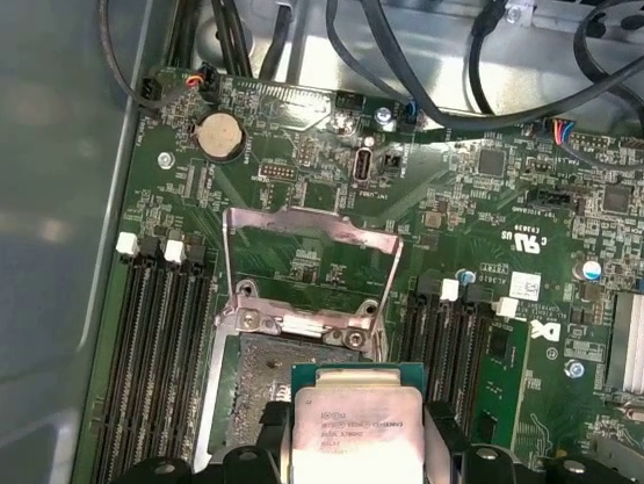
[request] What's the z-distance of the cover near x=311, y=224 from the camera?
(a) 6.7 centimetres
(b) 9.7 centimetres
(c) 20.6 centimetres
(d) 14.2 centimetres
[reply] c
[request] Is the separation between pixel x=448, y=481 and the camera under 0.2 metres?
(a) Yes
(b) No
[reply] a
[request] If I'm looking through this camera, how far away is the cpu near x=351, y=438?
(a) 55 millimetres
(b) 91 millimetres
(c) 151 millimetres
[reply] c
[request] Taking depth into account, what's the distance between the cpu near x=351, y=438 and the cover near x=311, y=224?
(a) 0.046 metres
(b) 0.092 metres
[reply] b
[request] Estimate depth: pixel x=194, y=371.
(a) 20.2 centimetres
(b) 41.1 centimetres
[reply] a
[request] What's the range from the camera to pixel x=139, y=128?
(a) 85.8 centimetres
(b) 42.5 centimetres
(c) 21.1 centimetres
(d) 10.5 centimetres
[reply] c
